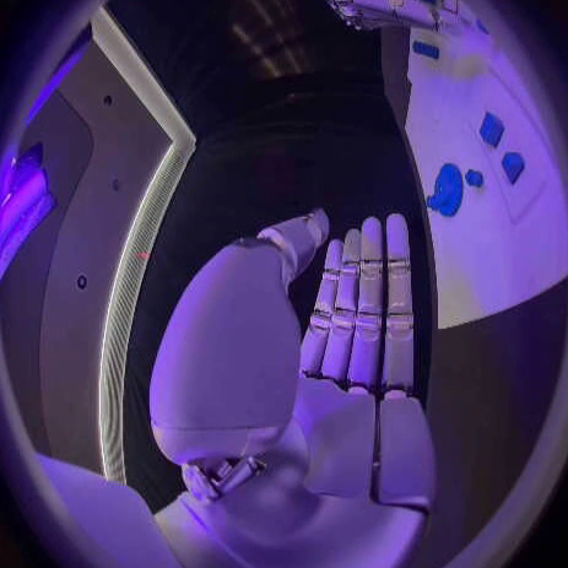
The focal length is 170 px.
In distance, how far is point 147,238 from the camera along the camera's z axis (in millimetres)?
1185

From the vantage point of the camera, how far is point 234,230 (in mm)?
850

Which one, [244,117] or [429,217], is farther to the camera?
[244,117]

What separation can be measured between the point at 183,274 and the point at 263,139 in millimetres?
879

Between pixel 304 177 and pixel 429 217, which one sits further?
pixel 304 177

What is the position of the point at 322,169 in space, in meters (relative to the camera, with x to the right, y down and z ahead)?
(0.185, -0.448, 0.738)

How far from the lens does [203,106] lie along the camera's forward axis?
1.044 metres

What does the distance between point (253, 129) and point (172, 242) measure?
90.7 centimetres

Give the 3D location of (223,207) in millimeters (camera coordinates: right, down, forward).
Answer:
(-360, -362, 927)

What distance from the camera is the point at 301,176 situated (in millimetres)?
773

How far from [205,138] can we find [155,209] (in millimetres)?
743

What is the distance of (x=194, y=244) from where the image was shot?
967 millimetres

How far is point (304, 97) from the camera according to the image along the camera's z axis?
36.88 inches

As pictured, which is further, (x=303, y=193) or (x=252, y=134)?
(x=252, y=134)

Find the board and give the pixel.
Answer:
(469, 254)

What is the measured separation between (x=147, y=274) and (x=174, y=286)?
0.490 meters

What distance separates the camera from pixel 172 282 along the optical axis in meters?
0.982

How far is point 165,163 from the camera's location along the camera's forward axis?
121.8 centimetres
